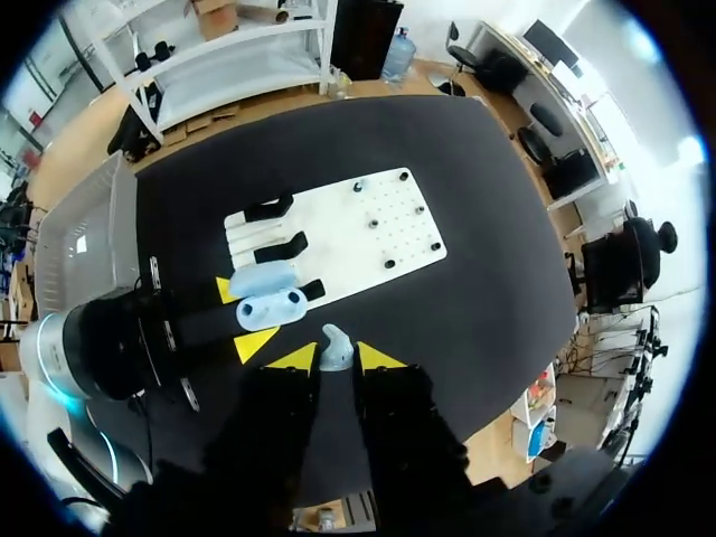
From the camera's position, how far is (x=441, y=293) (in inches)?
13.02

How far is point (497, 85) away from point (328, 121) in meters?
2.549

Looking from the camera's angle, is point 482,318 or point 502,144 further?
point 502,144

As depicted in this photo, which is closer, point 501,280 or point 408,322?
point 408,322

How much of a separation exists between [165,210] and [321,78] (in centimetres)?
138.3

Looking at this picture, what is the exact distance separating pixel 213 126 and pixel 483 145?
1.468 meters

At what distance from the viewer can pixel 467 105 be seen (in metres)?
0.447

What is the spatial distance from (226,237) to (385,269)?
8.90 inches

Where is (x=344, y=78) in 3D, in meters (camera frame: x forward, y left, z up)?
(1.226, 0.000, 1.204)

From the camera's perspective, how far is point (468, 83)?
1574 millimetres

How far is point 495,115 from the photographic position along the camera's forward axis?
152.1 cm

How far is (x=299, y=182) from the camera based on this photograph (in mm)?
335

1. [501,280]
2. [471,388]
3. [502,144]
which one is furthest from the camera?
[502,144]

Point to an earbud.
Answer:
(336,340)

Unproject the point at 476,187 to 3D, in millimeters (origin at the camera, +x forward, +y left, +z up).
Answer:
(385, -251, 140)

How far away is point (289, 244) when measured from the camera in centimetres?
28.7

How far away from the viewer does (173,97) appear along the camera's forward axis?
0.999 meters

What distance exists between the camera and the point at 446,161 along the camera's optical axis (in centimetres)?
38.6
